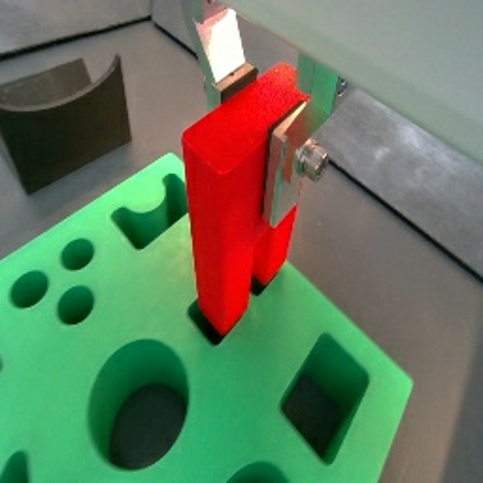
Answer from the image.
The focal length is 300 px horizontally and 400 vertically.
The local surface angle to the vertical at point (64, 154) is 1 degree.
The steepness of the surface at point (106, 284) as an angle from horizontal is 1 degree.
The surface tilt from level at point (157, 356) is 89 degrees.
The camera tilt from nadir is 42 degrees.
